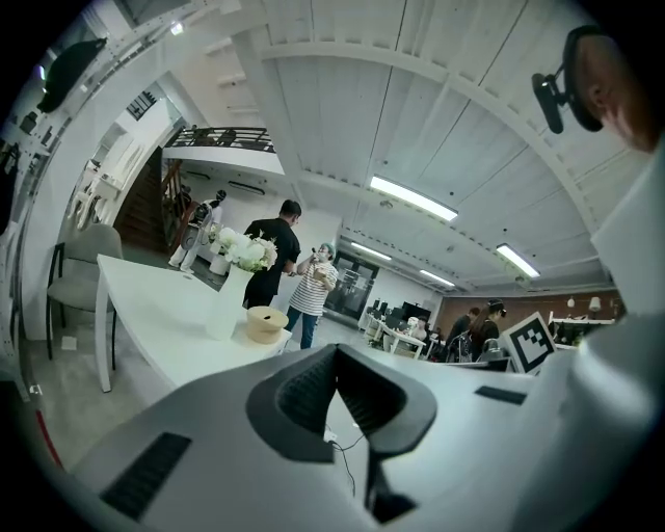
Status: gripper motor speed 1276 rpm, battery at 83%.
Q: I need to know: is the point at 267,323 nearer the camera than the spot at 307,221 is? Format: JSON
A: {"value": true}
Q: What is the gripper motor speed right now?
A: The gripper motor speed is 1276 rpm.
Q: What is the direct line distance between the point at 267,323 and the spot at 307,221 in cm? Format: JSON
A: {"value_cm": 350}
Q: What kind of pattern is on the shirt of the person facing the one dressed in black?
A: The shirt has horizontal stripes, dark on a white background.
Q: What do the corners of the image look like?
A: Dark, with a fisheye-style vignette.
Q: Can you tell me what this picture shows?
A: It is a wide-angle view of a bright indoor workspace with people standing and others farther back, a white table with a vase of white flowers, and a dark gripper in the foreground.
